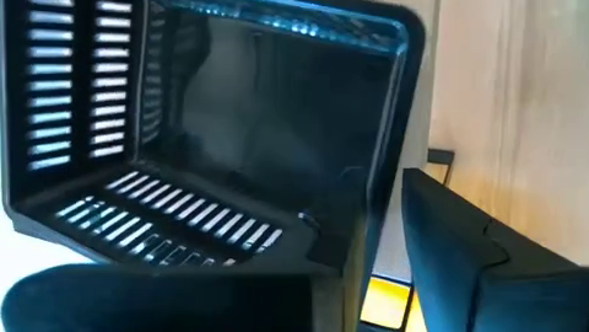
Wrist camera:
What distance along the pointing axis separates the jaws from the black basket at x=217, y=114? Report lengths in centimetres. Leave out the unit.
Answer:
7.0
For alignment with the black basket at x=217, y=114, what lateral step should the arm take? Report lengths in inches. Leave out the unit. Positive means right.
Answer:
-2.8
